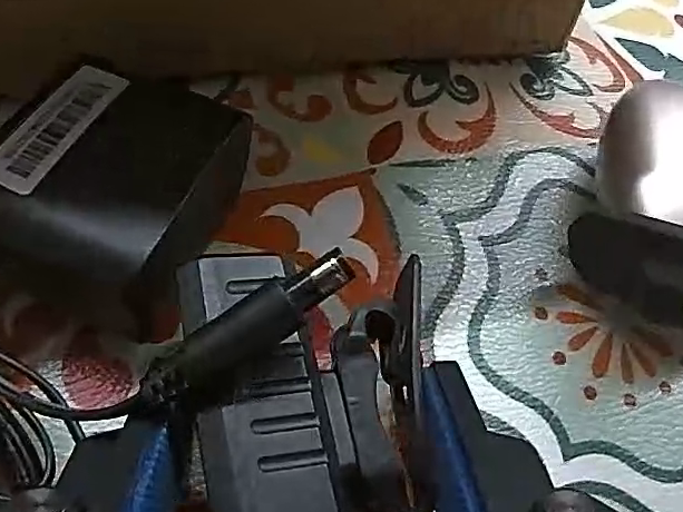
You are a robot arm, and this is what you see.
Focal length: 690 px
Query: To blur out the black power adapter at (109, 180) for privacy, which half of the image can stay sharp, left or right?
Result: Right.
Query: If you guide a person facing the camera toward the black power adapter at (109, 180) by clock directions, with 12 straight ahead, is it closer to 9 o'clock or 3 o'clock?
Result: 3 o'clock.
